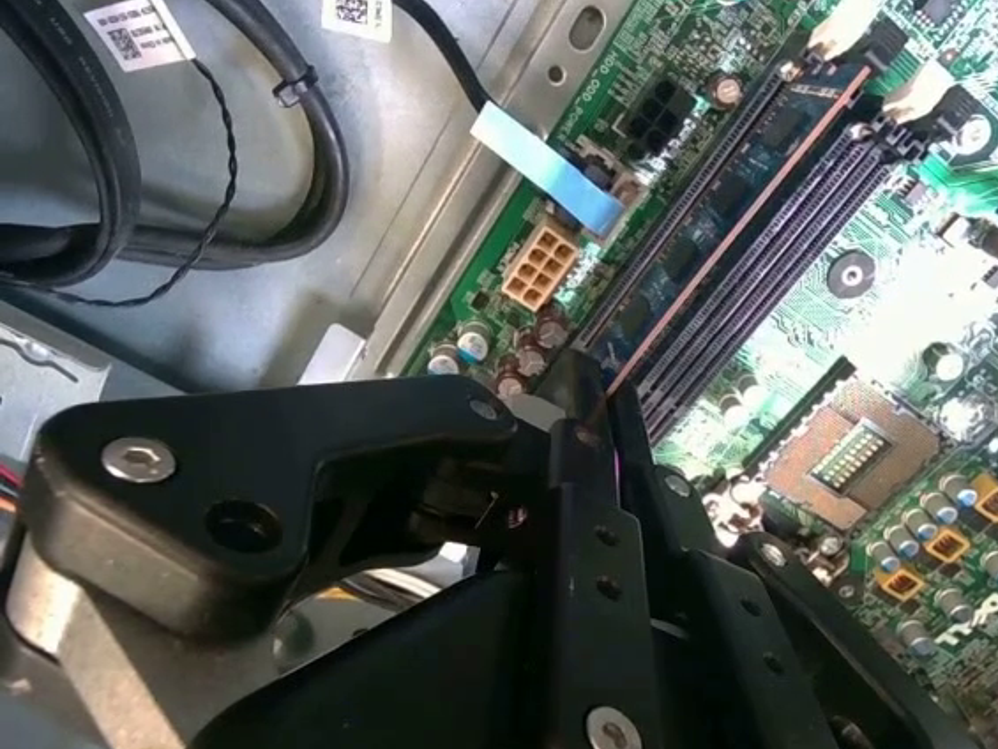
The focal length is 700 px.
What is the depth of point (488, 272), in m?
0.171
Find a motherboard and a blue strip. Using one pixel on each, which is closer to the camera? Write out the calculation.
Motherboard: at (854, 290), depth ≈ 17.4 cm
Blue strip: at (536, 161), depth ≈ 14.3 cm
Comparison: 14.3 < 17.4
Closer: blue strip
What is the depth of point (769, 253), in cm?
16.3
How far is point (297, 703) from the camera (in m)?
0.060
